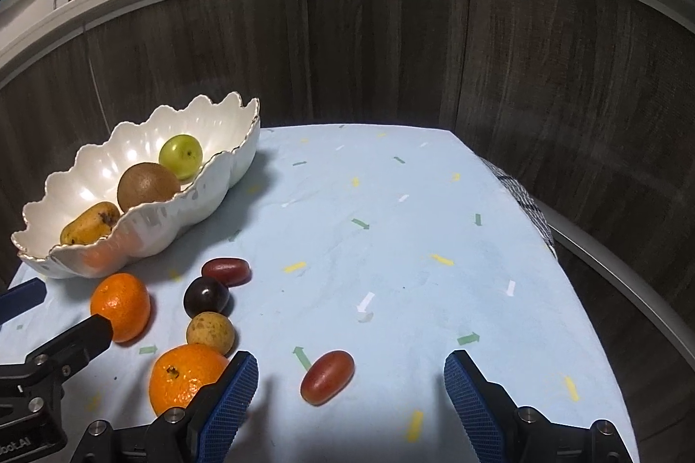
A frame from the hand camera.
<question>How wide does the hand have to open to take the oblong red grape-like fruit @ x=328, y=376?</question>
<answer>Just about 0.018 m.</answer>
<question>Calculate the distance from the white scalloped bowl @ x=226, y=127 to the small tan speckled fruit @ x=207, y=328.</question>
<answer>I get 0.248 m.</answer>
<question>Which sits closer to the camera, the dark purple round fruit @ x=205, y=295 or the oblong red grape-like fruit @ x=328, y=376, in this frame?</question>
<answer>The oblong red grape-like fruit.</answer>
